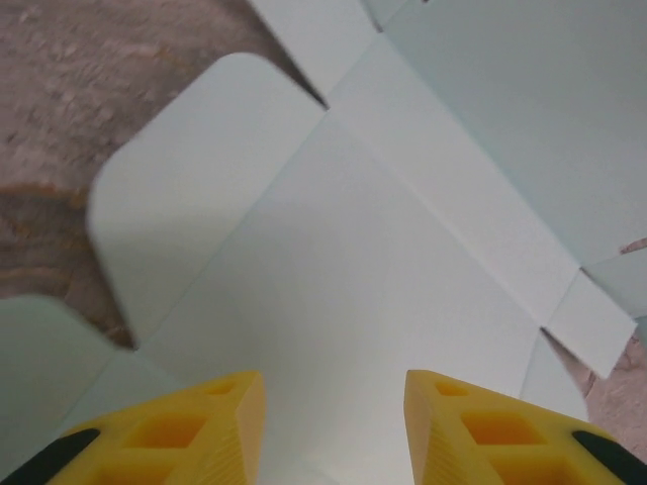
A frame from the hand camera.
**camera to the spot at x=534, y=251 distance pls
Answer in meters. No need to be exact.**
Approximately 0.19 meters

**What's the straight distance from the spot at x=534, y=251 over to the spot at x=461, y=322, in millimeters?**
Approximately 61 millimeters

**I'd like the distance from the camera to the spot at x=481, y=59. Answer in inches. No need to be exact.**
Approximately 6 inches

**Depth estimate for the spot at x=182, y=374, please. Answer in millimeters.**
Approximately 107 millimeters

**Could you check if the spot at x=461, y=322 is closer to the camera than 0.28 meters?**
Yes

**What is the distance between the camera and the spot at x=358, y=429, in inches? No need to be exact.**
Approximately 5 inches

